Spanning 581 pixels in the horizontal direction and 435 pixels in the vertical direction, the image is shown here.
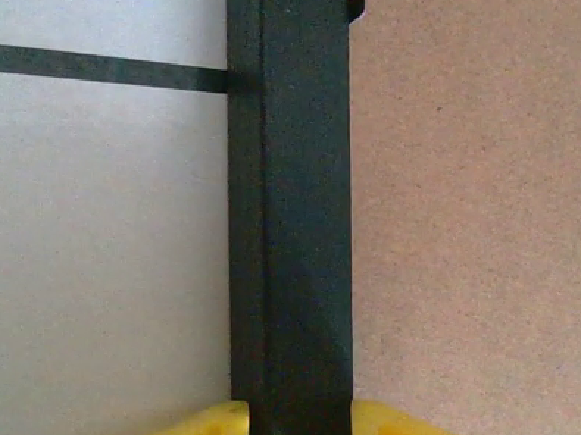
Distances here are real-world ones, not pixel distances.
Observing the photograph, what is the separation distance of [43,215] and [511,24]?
0.102 metres

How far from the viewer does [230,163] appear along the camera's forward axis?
0.097m

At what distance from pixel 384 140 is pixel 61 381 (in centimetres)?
7.0

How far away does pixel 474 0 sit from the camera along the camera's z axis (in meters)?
0.121

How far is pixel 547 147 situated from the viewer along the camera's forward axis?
131 millimetres

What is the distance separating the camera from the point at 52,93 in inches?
3.37

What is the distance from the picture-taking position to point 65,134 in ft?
0.283

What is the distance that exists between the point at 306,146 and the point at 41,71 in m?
0.041

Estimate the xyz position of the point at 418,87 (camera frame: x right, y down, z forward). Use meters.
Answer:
(0.025, -0.026, 0.115)

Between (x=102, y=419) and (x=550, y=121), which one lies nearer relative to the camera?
(x=102, y=419)

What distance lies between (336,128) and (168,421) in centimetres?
5.4

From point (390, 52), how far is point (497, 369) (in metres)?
0.070

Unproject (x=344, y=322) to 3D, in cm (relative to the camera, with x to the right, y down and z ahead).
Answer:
(0.9, 1.7, 9.1)

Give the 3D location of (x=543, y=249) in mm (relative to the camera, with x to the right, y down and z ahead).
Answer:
(57, 7, 131)

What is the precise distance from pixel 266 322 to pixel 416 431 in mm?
26

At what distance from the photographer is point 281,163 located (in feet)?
0.288

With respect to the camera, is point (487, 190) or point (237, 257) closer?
point (237, 257)

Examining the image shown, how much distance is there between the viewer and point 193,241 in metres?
0.095

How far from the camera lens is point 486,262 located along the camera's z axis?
123mm

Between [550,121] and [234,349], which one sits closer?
[234,349]

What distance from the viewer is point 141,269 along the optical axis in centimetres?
9.2
